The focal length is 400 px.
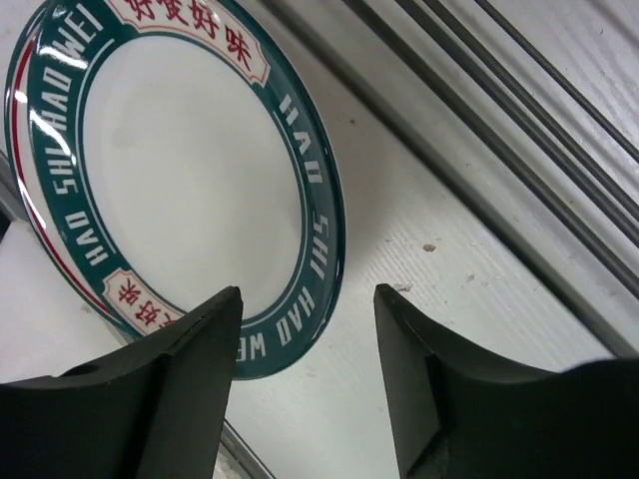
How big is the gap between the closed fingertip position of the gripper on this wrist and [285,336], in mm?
61

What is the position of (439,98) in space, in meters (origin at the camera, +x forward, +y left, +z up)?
(0.164, -0.049, 0.060)

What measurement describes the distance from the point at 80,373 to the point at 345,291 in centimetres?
15.5

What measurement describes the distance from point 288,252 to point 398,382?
0.359 feet

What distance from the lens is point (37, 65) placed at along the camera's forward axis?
207mm

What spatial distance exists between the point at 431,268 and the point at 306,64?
11.3 centimetres

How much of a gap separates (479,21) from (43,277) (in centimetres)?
34.6

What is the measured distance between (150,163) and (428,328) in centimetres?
19.1

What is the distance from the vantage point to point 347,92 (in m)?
0.18

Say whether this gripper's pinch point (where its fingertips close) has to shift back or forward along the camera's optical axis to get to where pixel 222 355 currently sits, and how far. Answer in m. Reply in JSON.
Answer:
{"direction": "back", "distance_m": 0.030}

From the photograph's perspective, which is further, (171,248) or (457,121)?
(171,248)

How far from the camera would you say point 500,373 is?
66 millimetres

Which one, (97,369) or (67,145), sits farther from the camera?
(67,145)

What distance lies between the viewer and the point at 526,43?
0.481ft

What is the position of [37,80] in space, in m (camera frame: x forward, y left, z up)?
(0.212, 0.154, 0.088)

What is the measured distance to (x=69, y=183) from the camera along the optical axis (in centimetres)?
24.1

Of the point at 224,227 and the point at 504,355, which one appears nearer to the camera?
the point at 504,355

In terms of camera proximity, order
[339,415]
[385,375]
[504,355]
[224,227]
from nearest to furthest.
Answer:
[385,375] < [504,355] < [224,227] < [339,415]

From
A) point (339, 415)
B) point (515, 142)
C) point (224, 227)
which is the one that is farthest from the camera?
point (339, 415)

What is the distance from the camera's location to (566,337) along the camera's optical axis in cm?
18.1

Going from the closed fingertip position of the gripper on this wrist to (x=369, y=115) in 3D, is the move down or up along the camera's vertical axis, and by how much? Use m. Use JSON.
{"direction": "up", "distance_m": 0.076}

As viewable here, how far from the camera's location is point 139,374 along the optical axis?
0.07m

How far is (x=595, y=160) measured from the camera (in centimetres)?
15.2

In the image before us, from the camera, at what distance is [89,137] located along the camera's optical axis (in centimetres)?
23.1

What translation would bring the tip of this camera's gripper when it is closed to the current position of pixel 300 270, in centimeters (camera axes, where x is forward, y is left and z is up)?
(4.7, 0.5, 0.5)

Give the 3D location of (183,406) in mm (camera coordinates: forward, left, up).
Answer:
(87, 31, -37)

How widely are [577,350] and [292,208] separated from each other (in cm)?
14.9
